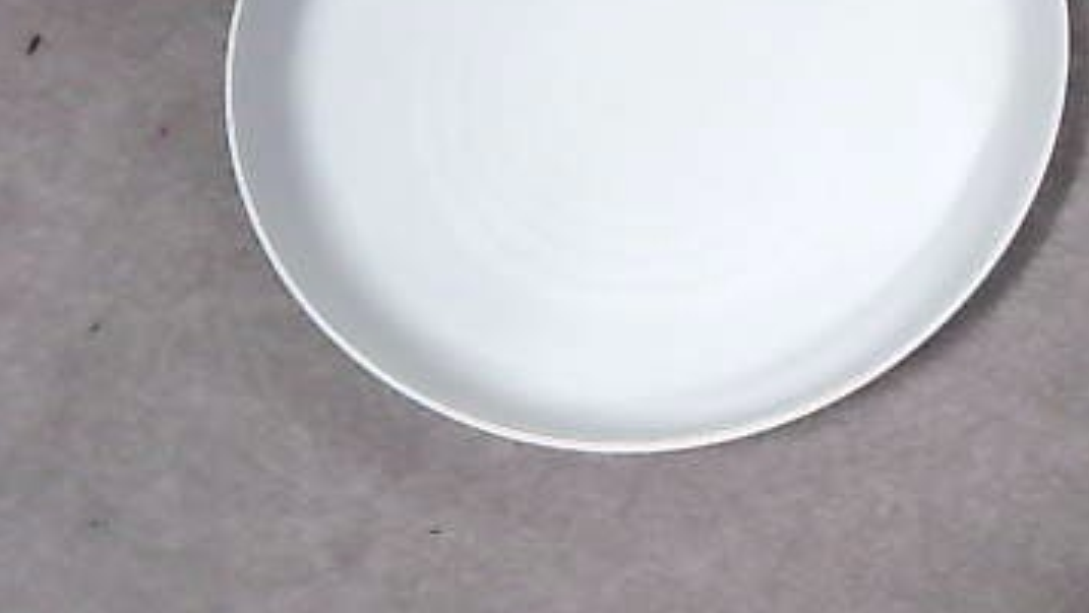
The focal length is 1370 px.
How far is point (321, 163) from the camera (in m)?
0.32
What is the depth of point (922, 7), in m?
0.32
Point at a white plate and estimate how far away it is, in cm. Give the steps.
Pixel: (651, 38)
Edge pixels: (230, 70), (1066, 70)
Span in the image = 1066 - 230 = 836 px
Physical span ~ 18.6 cm
Depth = focal length * physical span / span in the image = 1370 * 18.6 / 836 = 30.5 cm
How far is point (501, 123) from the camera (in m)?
0.32
